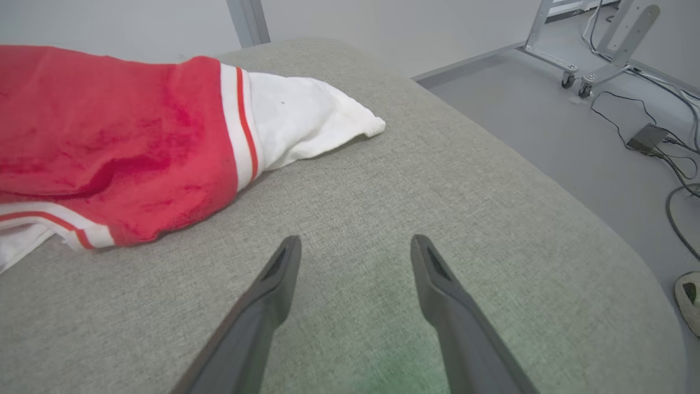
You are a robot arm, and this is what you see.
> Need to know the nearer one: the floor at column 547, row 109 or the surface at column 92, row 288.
The surface at column 92, row 288
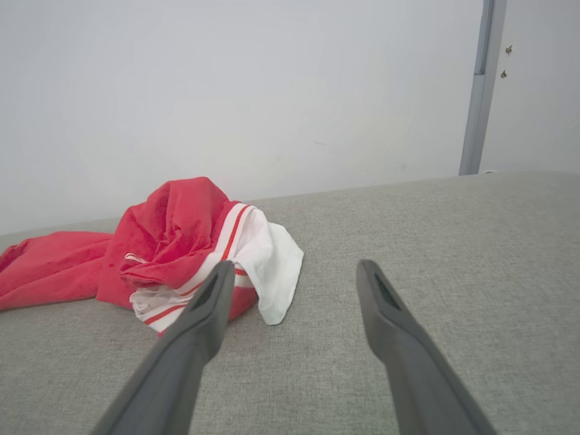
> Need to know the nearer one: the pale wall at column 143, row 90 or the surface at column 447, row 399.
The surface at column 447, row 399
